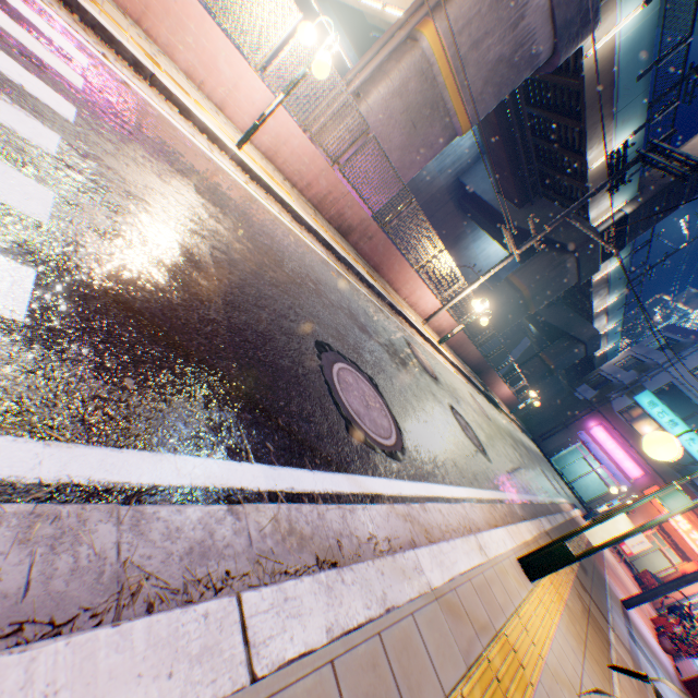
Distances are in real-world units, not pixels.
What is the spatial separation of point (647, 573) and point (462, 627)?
75.7 ft

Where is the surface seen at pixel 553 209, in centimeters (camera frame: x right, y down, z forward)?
(1132, -769, 1931)

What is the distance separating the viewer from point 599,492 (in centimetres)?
3131

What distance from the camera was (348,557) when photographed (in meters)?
1.95

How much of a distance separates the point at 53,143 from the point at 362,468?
309 centimetres

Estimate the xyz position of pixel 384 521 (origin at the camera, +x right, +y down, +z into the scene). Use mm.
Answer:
(254, 1239, 2502)

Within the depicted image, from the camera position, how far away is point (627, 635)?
623cm

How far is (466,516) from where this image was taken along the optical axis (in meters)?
3.99

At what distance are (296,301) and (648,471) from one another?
35222mm

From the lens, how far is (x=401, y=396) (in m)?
5.16

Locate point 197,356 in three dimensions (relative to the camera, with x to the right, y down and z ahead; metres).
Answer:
(-0.89, 0.04, 2.05)

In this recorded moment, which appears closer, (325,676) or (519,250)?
(325,676)

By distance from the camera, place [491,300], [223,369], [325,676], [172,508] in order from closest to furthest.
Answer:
[325,676] < [172,508] < [223,369] < [491,300]

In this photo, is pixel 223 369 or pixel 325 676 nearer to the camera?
pixel 325 676

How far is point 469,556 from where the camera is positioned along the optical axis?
2797mm

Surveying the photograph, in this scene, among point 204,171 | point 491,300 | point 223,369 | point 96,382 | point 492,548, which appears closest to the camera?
point 96,382

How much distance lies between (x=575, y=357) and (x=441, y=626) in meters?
34.5

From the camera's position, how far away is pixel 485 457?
750 centimetres

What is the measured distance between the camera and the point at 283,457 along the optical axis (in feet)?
6.82

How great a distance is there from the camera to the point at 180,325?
2.10m

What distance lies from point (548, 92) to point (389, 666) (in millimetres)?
19257

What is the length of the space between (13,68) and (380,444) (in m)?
4.02

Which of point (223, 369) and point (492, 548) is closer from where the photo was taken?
point (223, 369)
